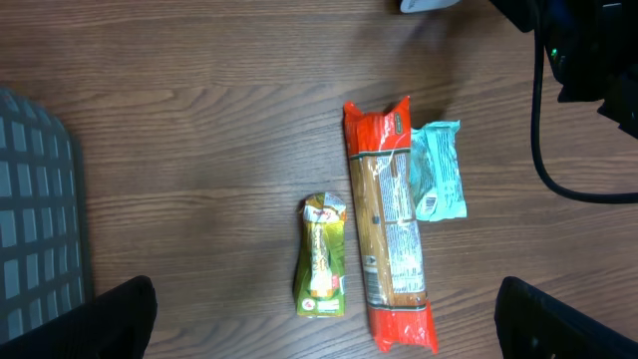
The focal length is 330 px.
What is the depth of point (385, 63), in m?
0.425
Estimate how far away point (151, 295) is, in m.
0.094
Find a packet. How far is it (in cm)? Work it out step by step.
Location: (377, 131)
Endpoints: (357, 231), (417, 224)
Apparent span = √((417 - 357)² + (231 - 224)²) = 60 px
Actual span ≈ 6.9 cm
Distance = focal length · actual span / apparent span = 330 · 6.9 / 60 = 38.0 cm
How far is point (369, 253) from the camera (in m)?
0.381
